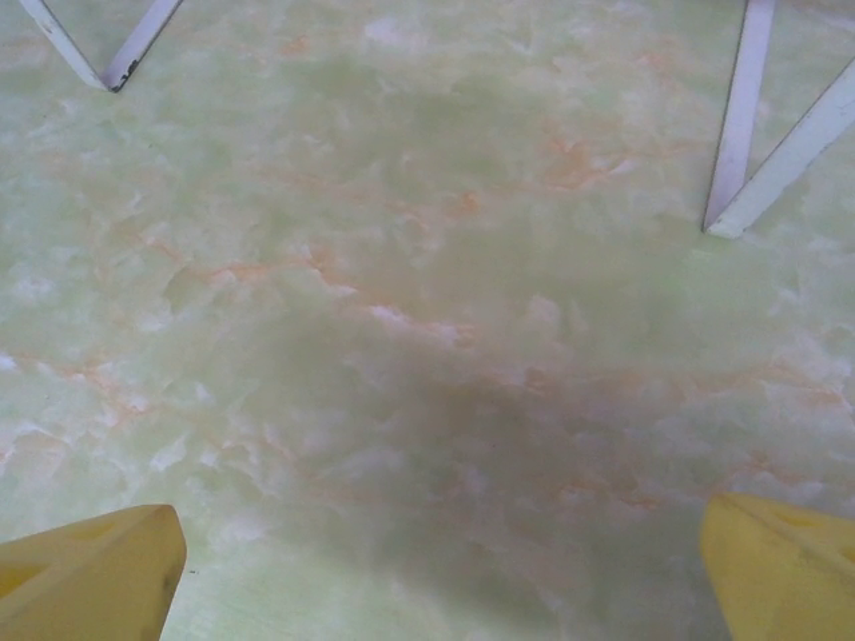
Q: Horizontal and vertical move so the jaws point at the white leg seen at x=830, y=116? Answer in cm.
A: Move 10.7 cm to the right and 6.4 cm up to align with the white leg seen at x=830, y=116.
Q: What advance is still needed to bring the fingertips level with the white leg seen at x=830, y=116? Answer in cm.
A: Close to 8.2 cm.
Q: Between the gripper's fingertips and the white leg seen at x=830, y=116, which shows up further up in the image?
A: In the image, the white leg seen at x=830, y=116 appears further up.
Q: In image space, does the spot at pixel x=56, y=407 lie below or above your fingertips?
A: In the camera image, the spot at pixel x=56, y=407 is above the fingertips.
